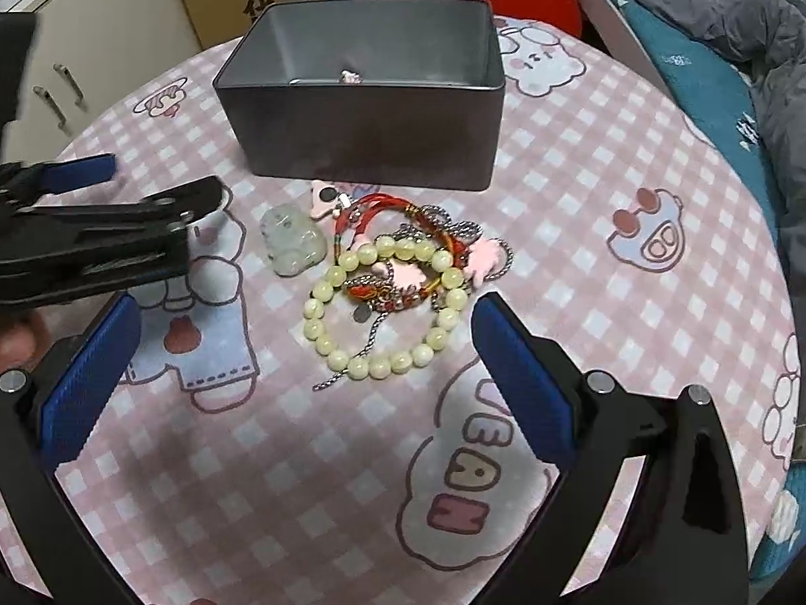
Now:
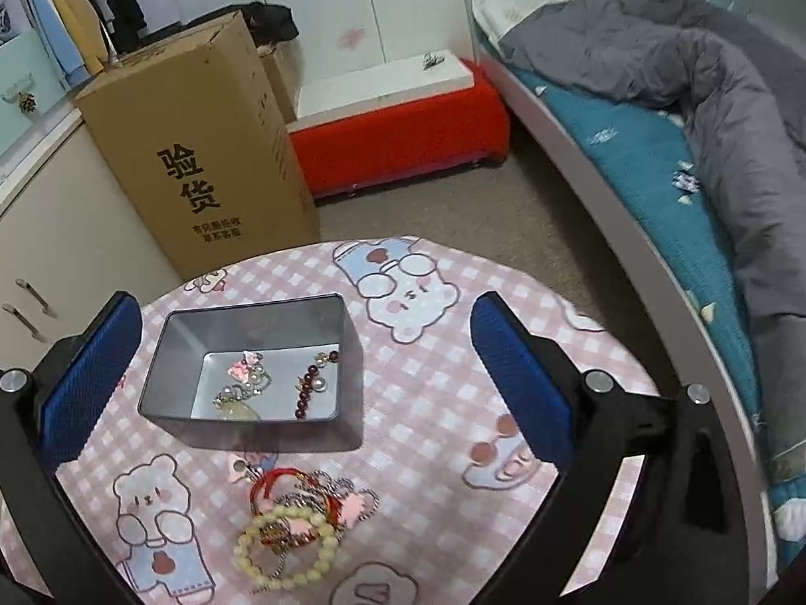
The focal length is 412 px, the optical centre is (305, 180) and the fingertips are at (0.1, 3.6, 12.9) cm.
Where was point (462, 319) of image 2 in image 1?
[590, 89]
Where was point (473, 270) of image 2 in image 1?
[595, 55]
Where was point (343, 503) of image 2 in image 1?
[470, 249]
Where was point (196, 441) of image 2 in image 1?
[265, 164]
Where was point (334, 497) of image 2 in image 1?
[458, 240]
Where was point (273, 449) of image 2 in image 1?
[372, 180]
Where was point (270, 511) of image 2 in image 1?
[370, 245]
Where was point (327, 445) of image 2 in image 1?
[446, 179]
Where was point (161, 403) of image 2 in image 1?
[245, 79]
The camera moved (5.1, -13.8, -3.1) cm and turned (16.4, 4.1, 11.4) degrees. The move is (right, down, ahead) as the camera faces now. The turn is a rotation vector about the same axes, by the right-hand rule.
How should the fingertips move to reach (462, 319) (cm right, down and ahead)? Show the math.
Same point in image 1: (590, 89)
Lens distortion: too large to triangulate
Estimated depth ≈ 29.1 cm
Right of the camera ≈ 12.3 cm
Down from the camera ≈ 10.8 cm
Offset = (right, down, depth) − fingertips = (12.3, 10.8, 29.1) − (0.1, 3.6, 12.9) = (12.2, 7.2, 16.2) cm
Between the fingers? no
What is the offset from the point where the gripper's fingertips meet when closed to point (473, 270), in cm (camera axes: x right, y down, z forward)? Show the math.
Same point in image 1: (595, 55)
Lens distortion: too large to triangulate
Estimated depth ≈ 32.3 cm
Right of the camera ≈ 14.3 cm
Down from the camera ≈ 7.6 cm
Offset = (right, down, depth) − fingertips = (14.3, 7.6, 32.3) − (0.1, 3.6, 12.9) = (14.2, 4.0, 19.4) cm
Between the fingers? no
